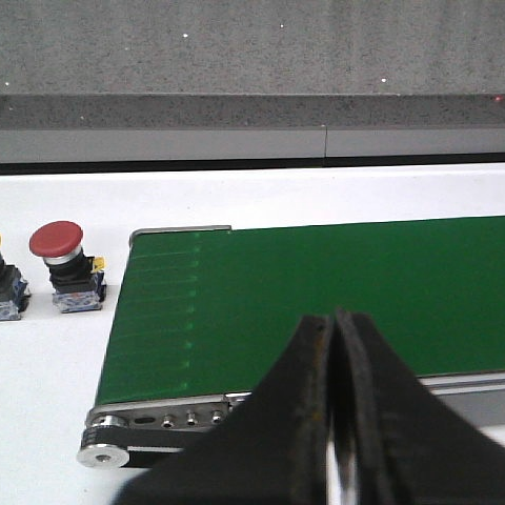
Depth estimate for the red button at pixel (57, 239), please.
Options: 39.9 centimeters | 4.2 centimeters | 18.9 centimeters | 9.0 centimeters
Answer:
39.9 centimeters
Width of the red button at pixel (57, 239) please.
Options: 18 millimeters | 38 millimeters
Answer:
38 millimeters
